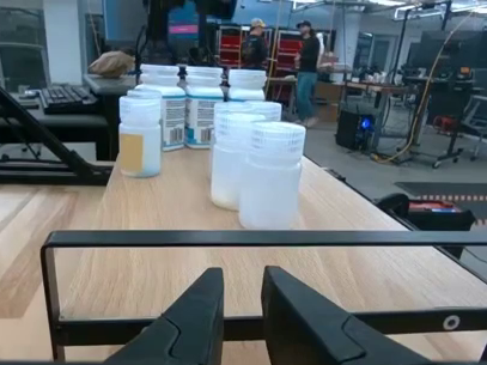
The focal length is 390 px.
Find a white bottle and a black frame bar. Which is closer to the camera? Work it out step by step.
White bottle: pixel (204, 77), depth ~ 41.0 cm
Black frame bar: pixel (73, 330), depth ~ 15.6 cm
Comparison: 15.6 < 41.0
Closer: black frame bar
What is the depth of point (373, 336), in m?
0.066
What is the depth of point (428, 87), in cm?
386.8
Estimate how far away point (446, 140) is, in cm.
434.7
